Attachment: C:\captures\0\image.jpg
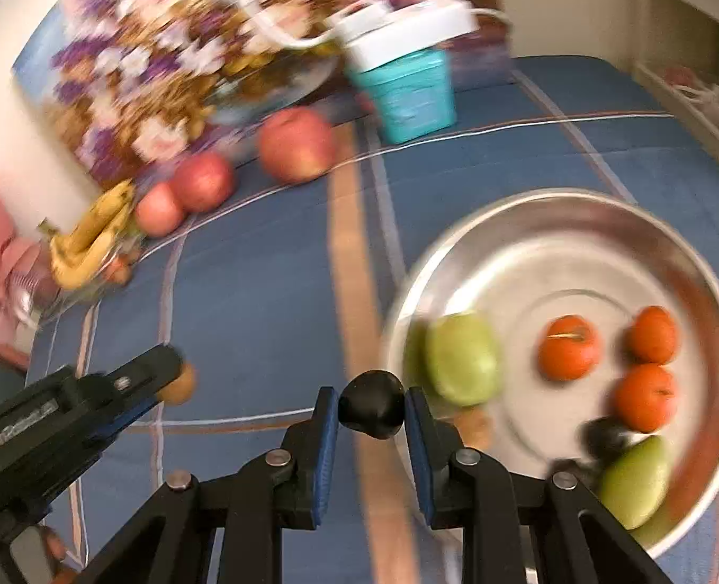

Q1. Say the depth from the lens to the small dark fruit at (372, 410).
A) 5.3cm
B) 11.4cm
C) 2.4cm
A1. B)

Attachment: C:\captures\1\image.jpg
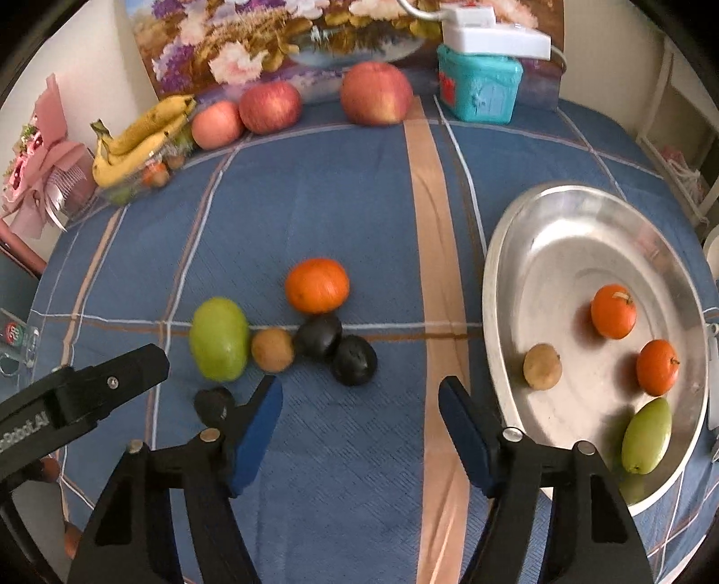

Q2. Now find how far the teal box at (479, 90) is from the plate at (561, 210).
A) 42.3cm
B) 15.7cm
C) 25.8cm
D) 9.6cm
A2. B)

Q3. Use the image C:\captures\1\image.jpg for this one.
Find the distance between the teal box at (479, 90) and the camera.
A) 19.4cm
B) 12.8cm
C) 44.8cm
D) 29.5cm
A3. A)

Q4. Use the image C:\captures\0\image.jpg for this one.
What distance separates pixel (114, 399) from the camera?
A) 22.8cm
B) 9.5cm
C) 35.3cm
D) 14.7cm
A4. B)

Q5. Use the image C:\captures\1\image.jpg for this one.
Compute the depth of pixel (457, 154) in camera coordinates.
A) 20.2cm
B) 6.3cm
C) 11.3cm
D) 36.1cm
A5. A)

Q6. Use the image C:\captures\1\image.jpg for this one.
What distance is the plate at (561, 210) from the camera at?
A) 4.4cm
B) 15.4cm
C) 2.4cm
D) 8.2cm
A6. B)

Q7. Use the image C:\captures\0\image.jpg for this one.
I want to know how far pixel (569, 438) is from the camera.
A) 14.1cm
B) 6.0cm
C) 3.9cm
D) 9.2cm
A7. A)

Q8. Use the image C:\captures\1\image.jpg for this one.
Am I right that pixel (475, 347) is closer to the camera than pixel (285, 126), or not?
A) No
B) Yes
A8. B)

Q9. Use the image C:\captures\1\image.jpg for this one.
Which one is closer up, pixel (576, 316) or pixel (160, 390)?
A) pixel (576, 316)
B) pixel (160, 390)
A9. A)

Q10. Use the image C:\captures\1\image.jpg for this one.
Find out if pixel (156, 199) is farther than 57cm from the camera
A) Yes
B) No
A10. B)

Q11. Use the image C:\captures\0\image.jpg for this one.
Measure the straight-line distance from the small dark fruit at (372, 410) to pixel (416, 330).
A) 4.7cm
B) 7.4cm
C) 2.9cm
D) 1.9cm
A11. B)

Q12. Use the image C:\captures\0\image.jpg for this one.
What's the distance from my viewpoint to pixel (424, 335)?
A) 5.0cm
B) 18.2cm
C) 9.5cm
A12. B)

